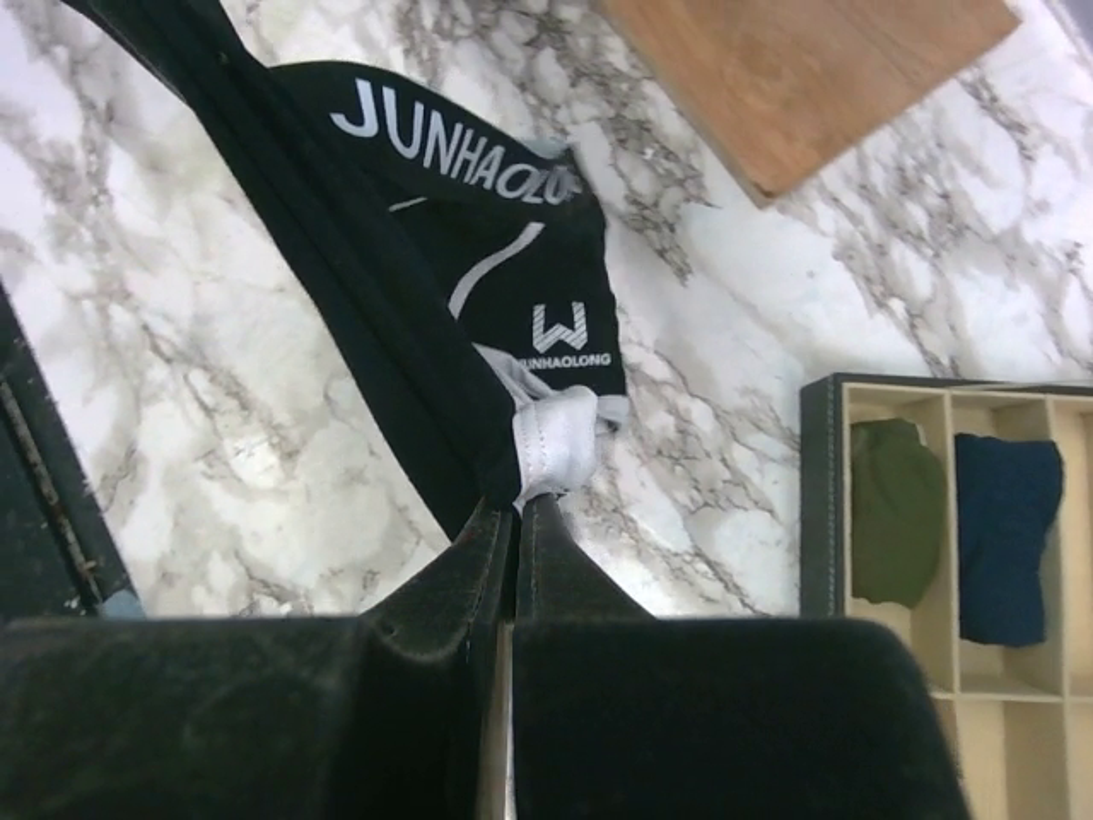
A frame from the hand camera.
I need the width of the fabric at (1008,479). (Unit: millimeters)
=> 47
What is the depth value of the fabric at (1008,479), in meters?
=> 0.356
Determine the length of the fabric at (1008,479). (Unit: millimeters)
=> 109
